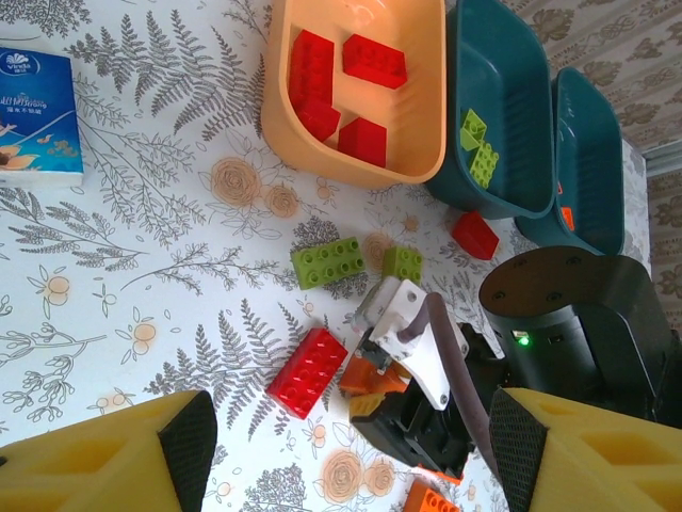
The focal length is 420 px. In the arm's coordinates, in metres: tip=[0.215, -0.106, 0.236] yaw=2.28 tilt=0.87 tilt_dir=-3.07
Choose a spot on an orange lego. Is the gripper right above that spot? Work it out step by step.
Orange lego: at (420, 495)
Spot straight below the gripper: (155, 368)
Error right in the image ≈ 0.223 m
Error up in the image ≈ -0.116 m
Image right, in the arm's axes = (cos(yaw), sin(yaw)) = (cos(2.28), sin(2.28)) = (-0.651, 0.759)
Image up, in the arm's axes = (-sin(yaw), cos(yaw)) = (-0.759, -0.651)
Move = error right × image right + error up × image up = 0.223 × (-0.651, 0.759) + (-0.116) × (-0.759, -0.651) = (-0.057, 0.245) m
Target = tip + move = (0.215, -0.106) + (-0.057, 0.245) = (0.158, 0.139) m
Length of the move = √((-0.057)² + 0.245²) = 0.252 m
Lined up (within 0.02 m)? 0.252 ≥ 0.02, so no
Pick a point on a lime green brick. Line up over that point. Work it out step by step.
Lime green brick: at (472, 132)
Spot straight below the gripper: (155, 368)
Error right in the image ≈ 0.304 m
Error up in the image ≈ 0.245 m
Image right, in the arm's axes = (cos(yaw), sin(yaw)) = (cos(2.28), sin(2.28)) = (-0.651, 0.759)
Image up, in the arm's axes = (-sin(yaw), cos(yaw)) = (-0.759, -0.651)
Move = error right × image right + error up × image up = 0.304 × (-0.651, 0.759) + 0.245 × (-0.759, -0.651) = (-0.384, 0.071) m
Target = tip + move = (0.215, -0.106) + (-0.384, 0.071) = (-0.169, -0.035) m
Length of the move = √((-0.384)² + 0.071²) = 0.391 m
Lined up already (within 0.02 m)? 0.391 ≥ 0.02, so no
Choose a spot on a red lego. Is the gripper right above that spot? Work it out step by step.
Red lego: at (299, 384)
Spot straight below the gripper: (155, 368)
Error right in the image ≈ 0.098 m
Error up in the image ≈ -0.014 m
Image right, in the arm's axes = (cos(yaw), sin(yaw)) = (cos(2.28), sin(2.28)) = (-0.651, 0.759)
Image up, in the arm's axes = (-sin(yaw), cos(yaw)) = (-0.759, -0.651)
Move = error right × image right + error up × image up = 0.098 × (-0.651, 0.759) + (-0.014) × (-0.759, -0.651) = (-0.053, 0.083) m
Target = tip + move = (0.215, -0.106) + (-0.053, 0.083) = (0.162, -0.023) m
Length of the move = √((-0.053)² + 0.083²) = 0.098 m
Lined up (within 0.02 m)? 0.098 ≥ 0.02, so no
